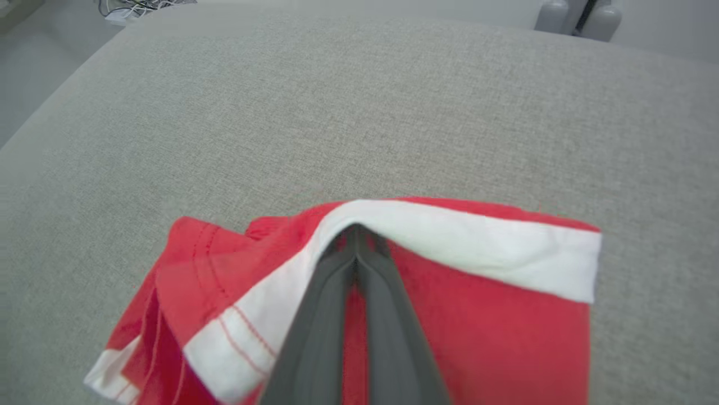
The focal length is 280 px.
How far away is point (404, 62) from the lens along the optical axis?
221 millimetres

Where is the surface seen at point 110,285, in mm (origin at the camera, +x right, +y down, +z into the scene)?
(-165, 58, 178)

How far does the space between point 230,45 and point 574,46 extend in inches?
12.59

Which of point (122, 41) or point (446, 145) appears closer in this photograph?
point (446, 145)

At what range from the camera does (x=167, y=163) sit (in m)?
0.22

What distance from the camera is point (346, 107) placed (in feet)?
0.68

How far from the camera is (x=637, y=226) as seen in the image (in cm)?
13.1

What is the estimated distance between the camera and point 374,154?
7.09 inches

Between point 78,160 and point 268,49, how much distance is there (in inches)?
8.16

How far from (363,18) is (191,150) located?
208 millimetres

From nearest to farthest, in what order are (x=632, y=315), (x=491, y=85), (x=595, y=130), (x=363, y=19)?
1. (x=632, y=315)
2. (x=595, y=130)
3. (x=491, y=85)
4. (x=363, y=19)

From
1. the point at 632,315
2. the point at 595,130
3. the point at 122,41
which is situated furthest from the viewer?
the point at 122,41

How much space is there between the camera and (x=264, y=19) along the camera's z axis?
0.31 meters

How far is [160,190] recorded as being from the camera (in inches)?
8.01

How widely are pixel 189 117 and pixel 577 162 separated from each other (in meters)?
0.29

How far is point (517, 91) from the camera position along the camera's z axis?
0.19 metres

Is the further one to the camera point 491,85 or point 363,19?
point 363,19

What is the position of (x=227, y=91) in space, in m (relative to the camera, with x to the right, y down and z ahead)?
(-0.116, -0.096, 0.245)

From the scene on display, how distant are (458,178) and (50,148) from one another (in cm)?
39.7

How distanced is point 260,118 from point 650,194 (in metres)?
0.25

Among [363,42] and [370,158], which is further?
[363,42]

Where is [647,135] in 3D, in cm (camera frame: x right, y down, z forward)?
(17.3, -3.7, 15.4)

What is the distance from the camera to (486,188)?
0.15 meters
